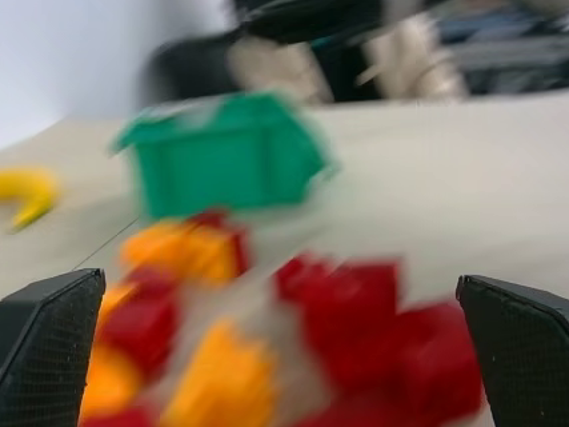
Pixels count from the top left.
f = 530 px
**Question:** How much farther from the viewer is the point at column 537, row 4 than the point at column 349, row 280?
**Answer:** The point at column 537, row 4 is farther by 5.0 centimeters.

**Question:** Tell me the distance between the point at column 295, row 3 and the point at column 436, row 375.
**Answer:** Estimated: 24.4 centimeters.

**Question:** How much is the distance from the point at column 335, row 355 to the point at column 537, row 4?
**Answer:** Roughly 24.0 centimeters.

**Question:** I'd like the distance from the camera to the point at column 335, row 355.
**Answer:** It's roughly 24.4 centimeters from the lens.

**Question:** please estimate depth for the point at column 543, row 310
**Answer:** That's 8.0 centimeters.

